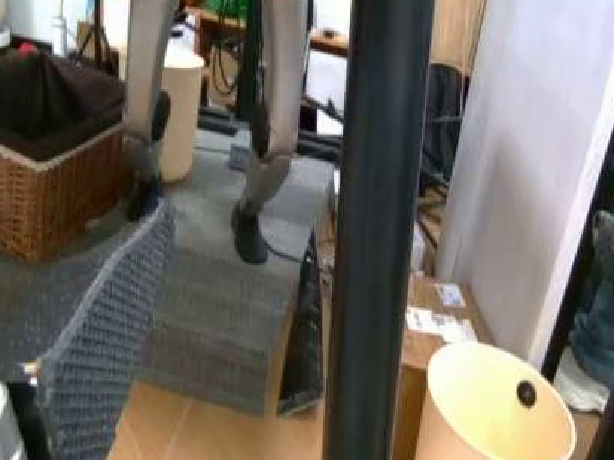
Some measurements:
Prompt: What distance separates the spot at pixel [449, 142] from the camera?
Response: ~222.5 cm

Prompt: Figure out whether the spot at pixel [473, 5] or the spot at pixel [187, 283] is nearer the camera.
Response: The spot at pixel [187, 283]

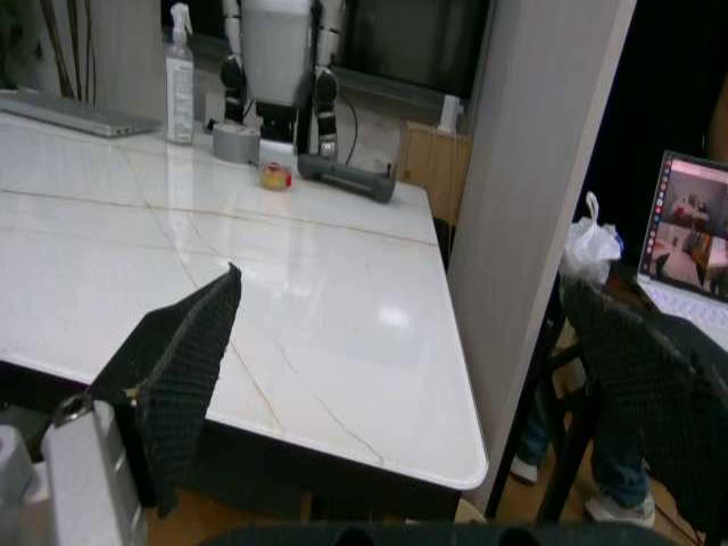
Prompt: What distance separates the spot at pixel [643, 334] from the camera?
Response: ~9.1 cm

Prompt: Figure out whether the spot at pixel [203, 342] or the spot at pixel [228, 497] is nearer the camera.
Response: The spot at pixel [203, 342]

